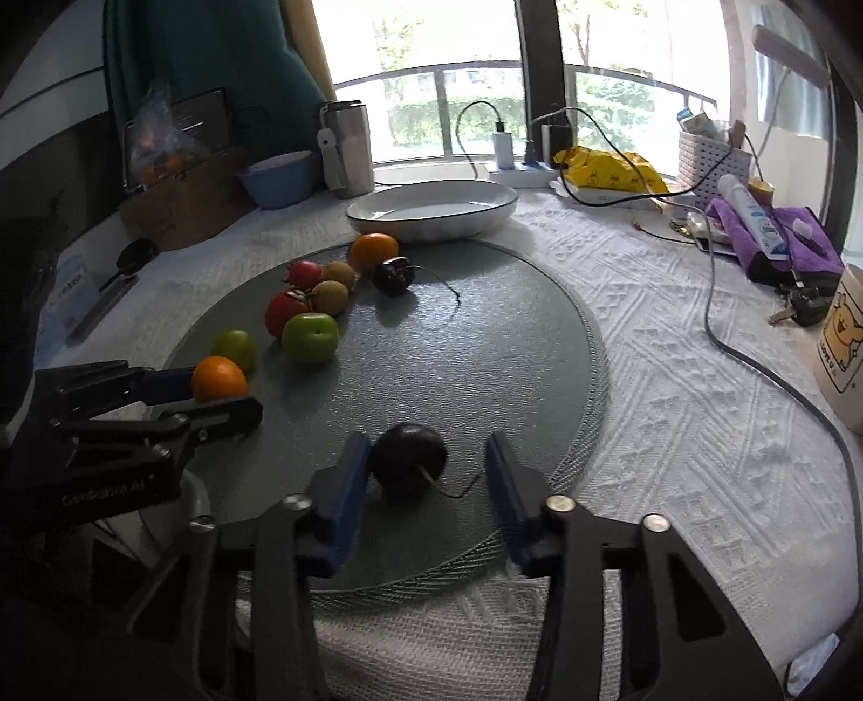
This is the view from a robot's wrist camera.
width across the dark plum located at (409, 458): 0.022 metres
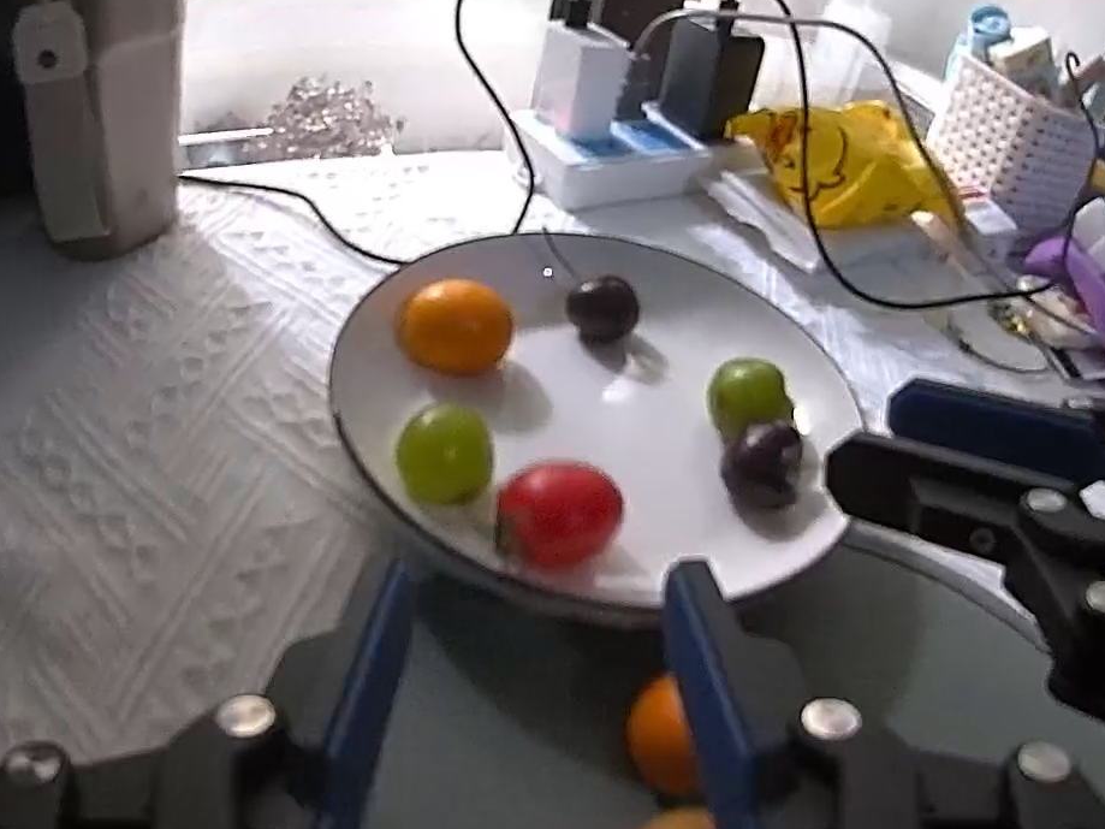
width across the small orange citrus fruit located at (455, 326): 0.041 metres
